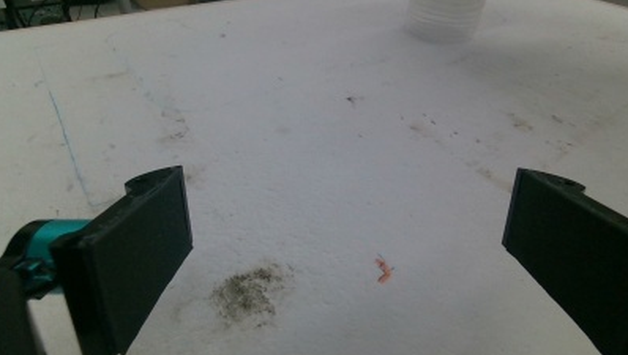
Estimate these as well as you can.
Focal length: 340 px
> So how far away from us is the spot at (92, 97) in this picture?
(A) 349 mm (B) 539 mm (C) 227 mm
C
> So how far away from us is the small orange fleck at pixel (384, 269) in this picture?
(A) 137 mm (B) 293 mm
A
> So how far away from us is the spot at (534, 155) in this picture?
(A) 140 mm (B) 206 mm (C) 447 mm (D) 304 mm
B
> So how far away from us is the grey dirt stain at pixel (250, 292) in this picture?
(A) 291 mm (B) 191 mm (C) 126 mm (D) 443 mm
C
